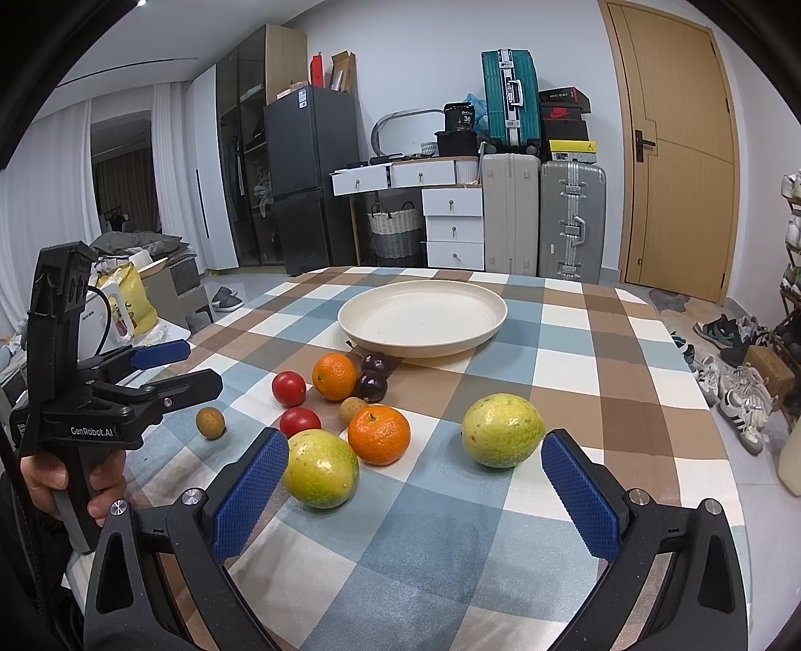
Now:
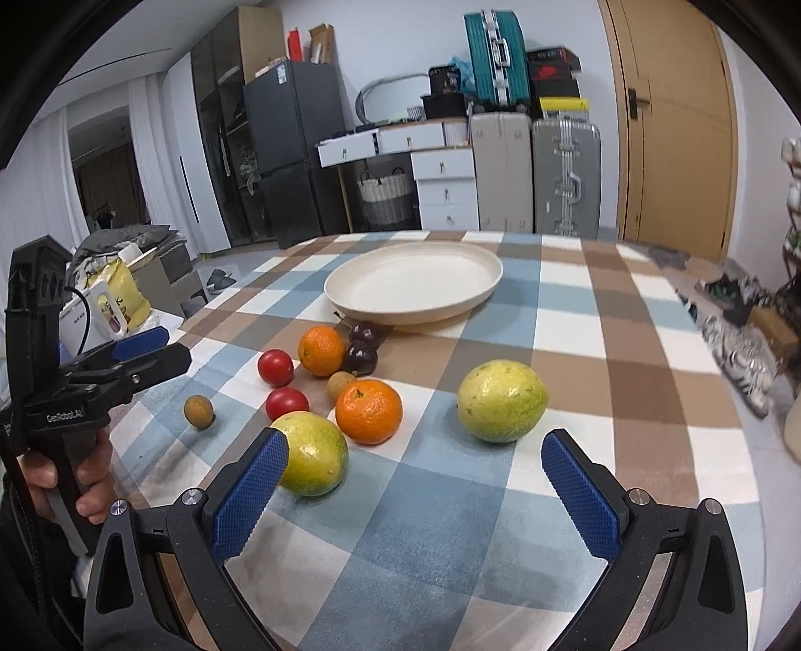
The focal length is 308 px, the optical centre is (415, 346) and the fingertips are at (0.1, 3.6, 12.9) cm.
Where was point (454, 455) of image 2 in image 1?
[456, 478]
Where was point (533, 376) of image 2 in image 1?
[532, 409]
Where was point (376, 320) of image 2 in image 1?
[386, 351]
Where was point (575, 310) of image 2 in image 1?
[573, 351]
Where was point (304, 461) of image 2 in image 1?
[320, 474]
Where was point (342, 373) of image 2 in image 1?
[355, 399]
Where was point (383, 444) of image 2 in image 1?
[391, 466]
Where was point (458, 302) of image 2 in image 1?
[464, 340]
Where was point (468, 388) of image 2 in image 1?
[472, 418]
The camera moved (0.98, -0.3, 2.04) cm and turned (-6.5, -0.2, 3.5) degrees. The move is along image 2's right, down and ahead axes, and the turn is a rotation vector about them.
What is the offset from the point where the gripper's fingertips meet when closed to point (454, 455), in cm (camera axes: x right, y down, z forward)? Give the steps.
Match in image 1: (456, 478)
Lens distortion: too large to triangulate
Depth ~ 19.5 cm
Right of the camera ~ 2.6 cm
Down from the camera ~ 7.3 cm
Offset = (right, down, depth) - fingertips = (2.6, 7.3, 19.5) - (0.1, 3.6, 12.9) = (2.5, 3.7, 6.6) cm
Between the fingers? no
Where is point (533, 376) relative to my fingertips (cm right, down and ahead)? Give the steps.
Match in image 1: (532, 409)
Lens distortion: too large to triangulate
Depth ~ 18.0 cm
Right of the camera ~ 7.3 cm
Down from the camera ~ 1.9 cm
Offset = (right, down, depth) - fingertips = (7.3, 1.9, 18.0) - (0.1, 3.6, 12.9) = (7.2, -1.7, 5.1) cm
Between the fingers? no
